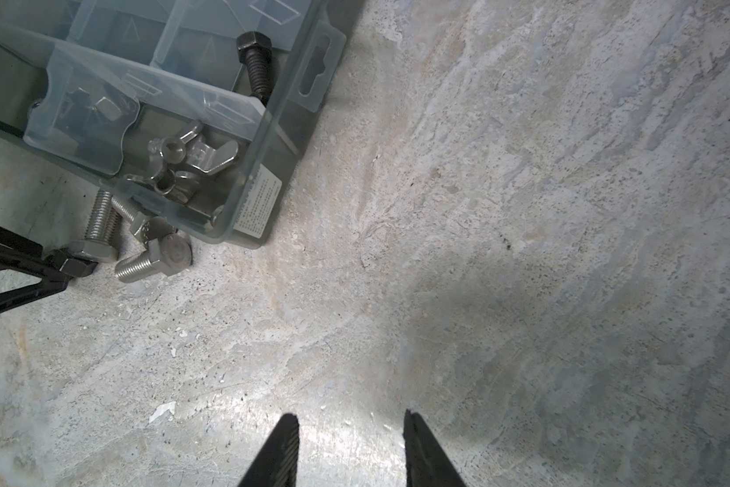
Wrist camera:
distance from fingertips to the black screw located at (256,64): 204 mm.
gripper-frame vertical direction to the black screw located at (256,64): Up.
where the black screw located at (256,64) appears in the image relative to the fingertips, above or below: Above.
